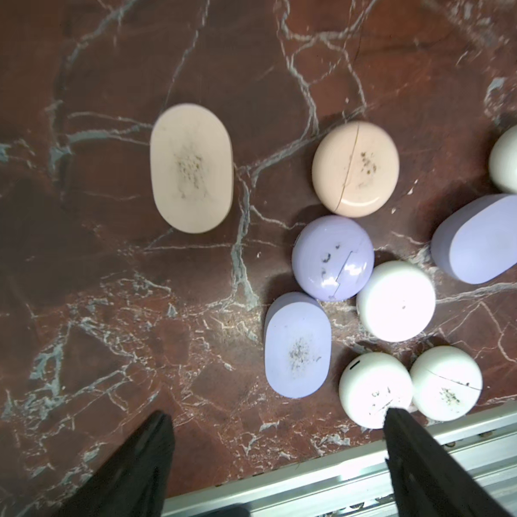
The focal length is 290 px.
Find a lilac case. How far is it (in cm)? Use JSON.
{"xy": [484, 239], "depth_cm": 17.1}
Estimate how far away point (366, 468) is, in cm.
22.5
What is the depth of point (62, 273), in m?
0.17
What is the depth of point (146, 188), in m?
0.17
